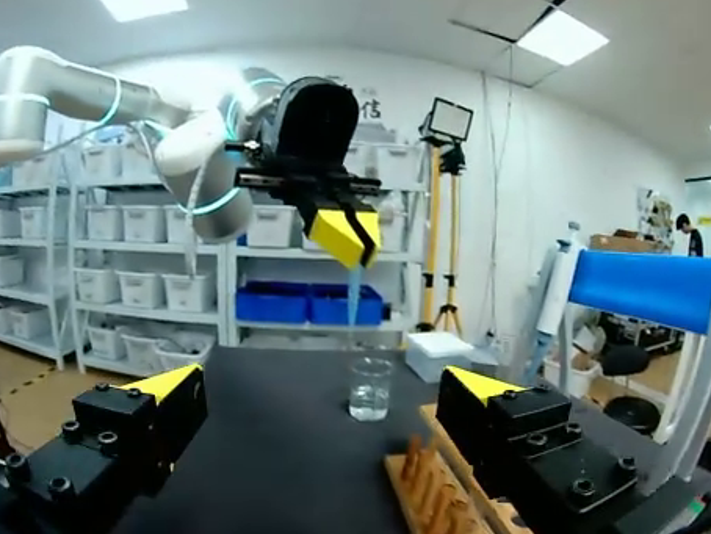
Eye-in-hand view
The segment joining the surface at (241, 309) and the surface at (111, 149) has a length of 54.5 inches.
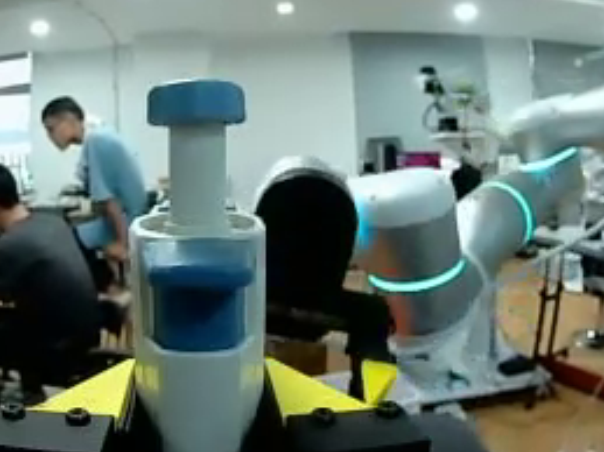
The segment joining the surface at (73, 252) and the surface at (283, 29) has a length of 161.5 inches.
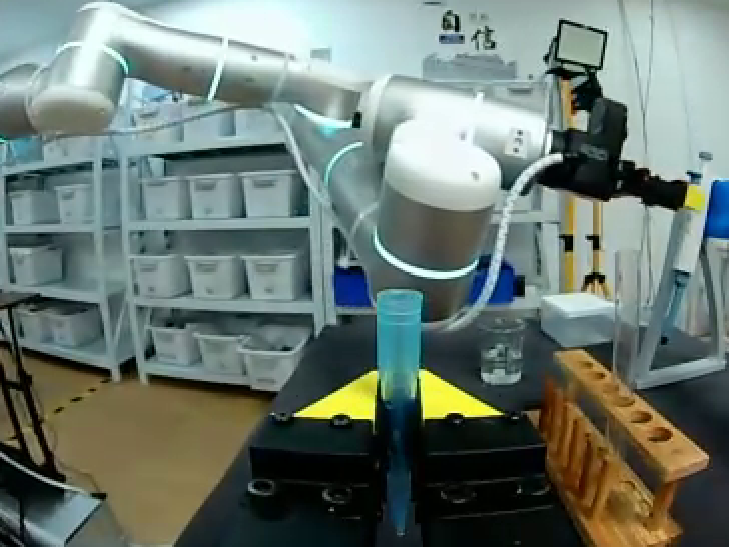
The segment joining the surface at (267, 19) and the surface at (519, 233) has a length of 85.5 inches.
